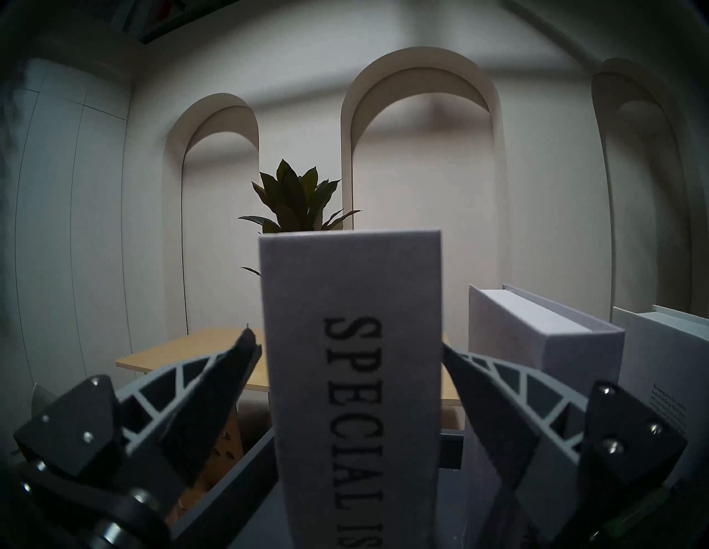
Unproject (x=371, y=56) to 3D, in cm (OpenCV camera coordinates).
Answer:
(11.1, -115.3, 129.2)

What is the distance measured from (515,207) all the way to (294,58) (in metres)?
1.451

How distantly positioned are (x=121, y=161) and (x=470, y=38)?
2.422m

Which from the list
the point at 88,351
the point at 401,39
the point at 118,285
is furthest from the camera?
the point at 118,285

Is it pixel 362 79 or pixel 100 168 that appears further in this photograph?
pixel 100 168

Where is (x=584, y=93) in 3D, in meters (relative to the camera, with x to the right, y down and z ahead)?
(1.158, -0.898, 1.035)

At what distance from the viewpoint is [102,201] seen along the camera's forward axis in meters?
1.596

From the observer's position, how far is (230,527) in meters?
0.209

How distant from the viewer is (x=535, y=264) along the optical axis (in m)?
1.164

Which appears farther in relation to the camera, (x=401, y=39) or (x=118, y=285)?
(x=118, y=285)

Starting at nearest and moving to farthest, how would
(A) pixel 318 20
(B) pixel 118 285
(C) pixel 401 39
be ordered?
(C) pixel 401 39, (A) pixel 318 20, (B) pixel 118 285

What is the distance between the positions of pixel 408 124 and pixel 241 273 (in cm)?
137.2

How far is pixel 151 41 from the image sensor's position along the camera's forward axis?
1.666 metres

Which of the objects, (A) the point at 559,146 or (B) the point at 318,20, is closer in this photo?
(A) the point at 559,146

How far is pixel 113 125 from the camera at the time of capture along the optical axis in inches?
62.75

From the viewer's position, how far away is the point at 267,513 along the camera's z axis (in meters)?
0.252

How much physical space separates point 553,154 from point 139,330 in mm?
2768

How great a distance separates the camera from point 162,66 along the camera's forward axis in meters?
1.637

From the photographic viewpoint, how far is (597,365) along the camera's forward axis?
0.086 m

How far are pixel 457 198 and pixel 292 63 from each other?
121.5 centimetres

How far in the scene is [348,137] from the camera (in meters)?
1.472

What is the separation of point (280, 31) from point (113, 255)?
188.0 centimetres

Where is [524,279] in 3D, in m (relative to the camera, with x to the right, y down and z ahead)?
(0.801, 0.023, 1.180)
